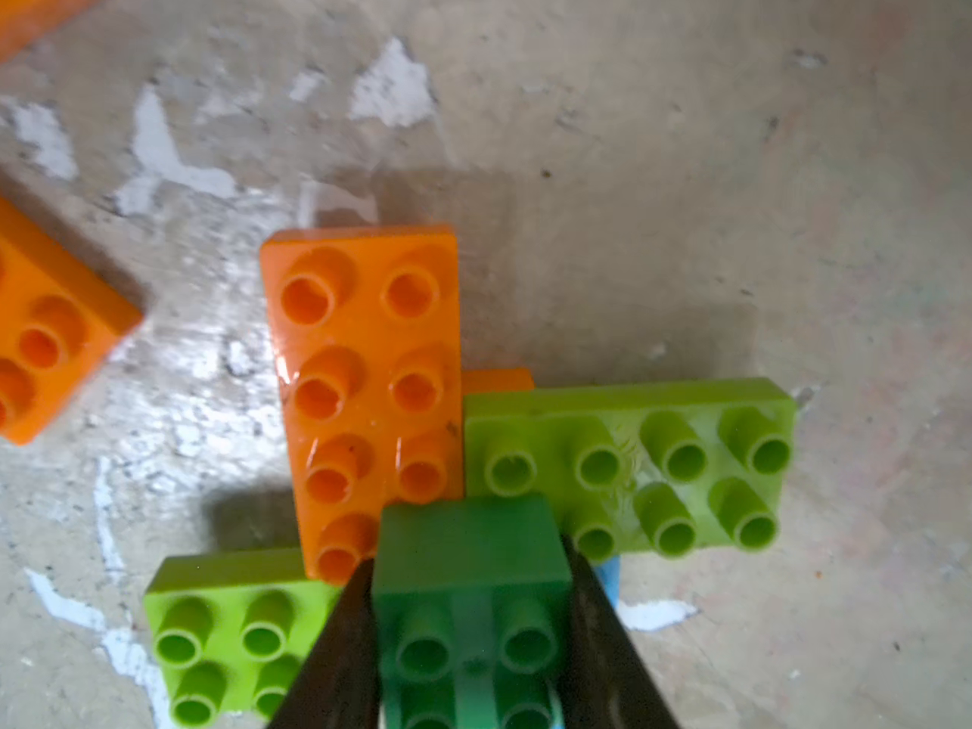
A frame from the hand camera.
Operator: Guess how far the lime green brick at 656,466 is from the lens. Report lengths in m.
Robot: It's 0.094m away.
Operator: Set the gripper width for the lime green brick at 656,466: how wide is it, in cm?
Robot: It measures about 3.1cm.
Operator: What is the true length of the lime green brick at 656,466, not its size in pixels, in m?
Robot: It's about 0.061m long.
